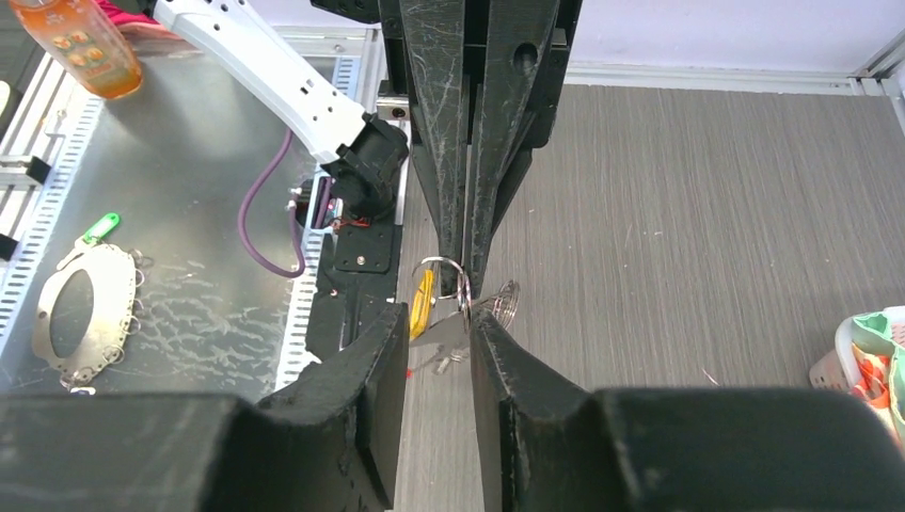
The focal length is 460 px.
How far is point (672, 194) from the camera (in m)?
0.622
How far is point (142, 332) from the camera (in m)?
0.554
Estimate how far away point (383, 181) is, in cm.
49.3
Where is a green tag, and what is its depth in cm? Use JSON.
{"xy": [108, 223], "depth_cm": 60.5}
